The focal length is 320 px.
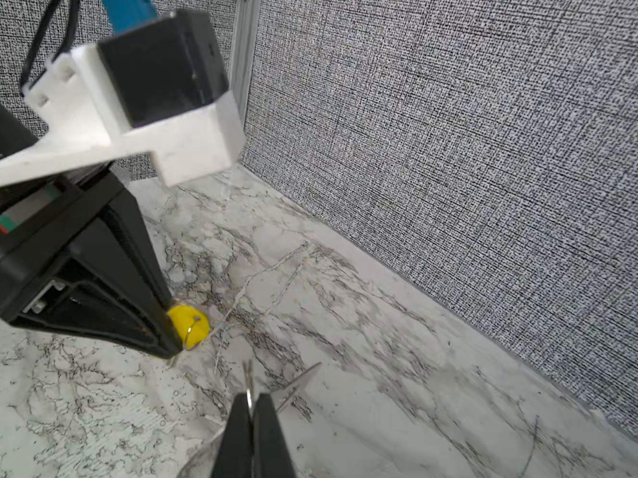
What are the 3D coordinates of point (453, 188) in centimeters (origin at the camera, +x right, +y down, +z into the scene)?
(21.0, -7.8, 57.6)

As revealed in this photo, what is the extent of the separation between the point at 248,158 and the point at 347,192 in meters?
0.31

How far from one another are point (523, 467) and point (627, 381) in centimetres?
21.3

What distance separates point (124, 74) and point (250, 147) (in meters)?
0.78

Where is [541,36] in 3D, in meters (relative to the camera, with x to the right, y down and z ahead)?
(0.273, -0.240, 0.464)

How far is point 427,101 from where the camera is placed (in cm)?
56.3

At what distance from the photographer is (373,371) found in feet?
1.43

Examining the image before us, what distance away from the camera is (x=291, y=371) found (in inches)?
15.52

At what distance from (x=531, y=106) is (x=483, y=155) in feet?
0.26

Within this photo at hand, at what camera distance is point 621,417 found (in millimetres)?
518

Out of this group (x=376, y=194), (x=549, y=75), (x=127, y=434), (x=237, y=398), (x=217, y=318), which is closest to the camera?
(x=237, y=398)

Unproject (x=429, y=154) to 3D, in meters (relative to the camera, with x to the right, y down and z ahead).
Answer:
(0.177, -0.134, 0.583)

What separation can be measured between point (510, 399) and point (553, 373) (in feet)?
0.40

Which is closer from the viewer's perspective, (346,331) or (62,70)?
(62,70)

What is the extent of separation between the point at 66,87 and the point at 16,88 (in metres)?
0.58

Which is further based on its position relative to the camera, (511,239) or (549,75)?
(511,239)

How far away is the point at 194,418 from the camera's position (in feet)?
1.03

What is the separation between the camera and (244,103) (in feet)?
2.62

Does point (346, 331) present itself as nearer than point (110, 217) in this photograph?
No

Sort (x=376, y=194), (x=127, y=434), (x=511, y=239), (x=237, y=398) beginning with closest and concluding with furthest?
(x=237, y=398)
(x=127, y=434)
(x=511, y=239)
(x=376, y=194)

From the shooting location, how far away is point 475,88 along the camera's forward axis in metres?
0.52

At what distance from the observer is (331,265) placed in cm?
58.4

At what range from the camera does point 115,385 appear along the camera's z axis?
1.015ft
